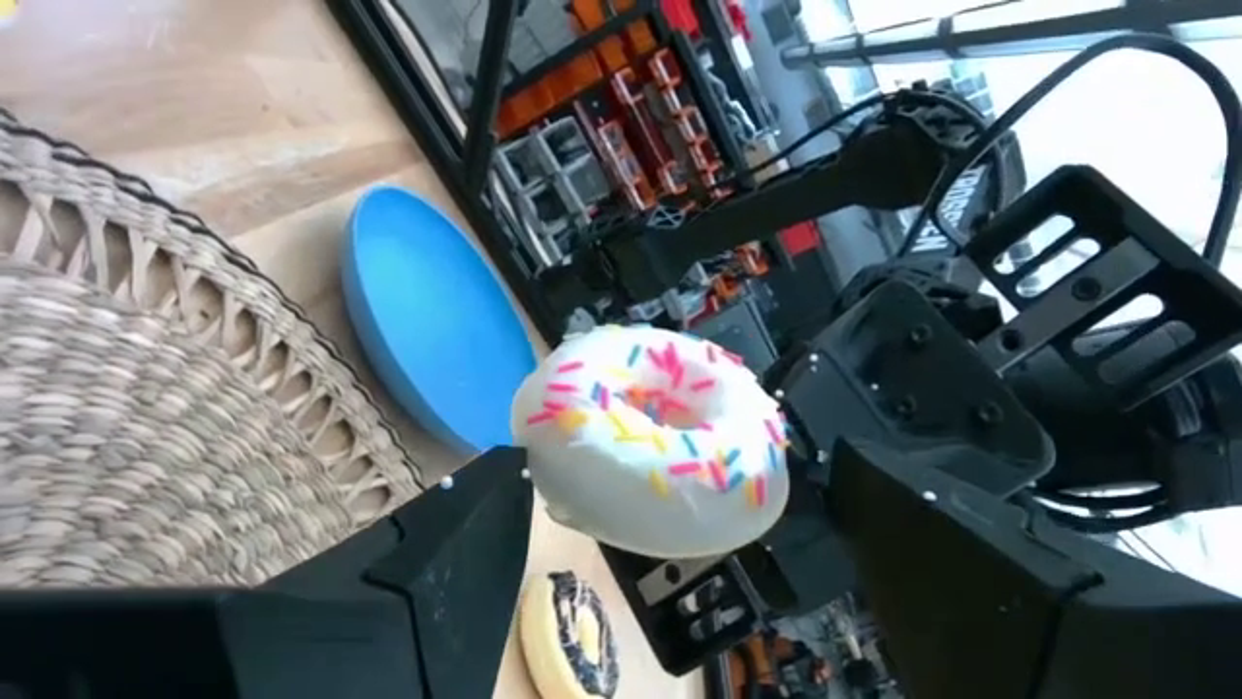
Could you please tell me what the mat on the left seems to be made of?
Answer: The mat seems to be made of woven straw or a similar natural plant fiber.
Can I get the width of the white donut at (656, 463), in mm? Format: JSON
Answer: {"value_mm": 47}
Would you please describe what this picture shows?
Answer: A black gripper holds a white donut with colorful sprinkles above a wooden table with a woven mat, a blue bowl and another donut, while a black robot arm and shelves of orange and gray bins are visible in the background.
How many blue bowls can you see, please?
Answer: There is one blue bowl in view.
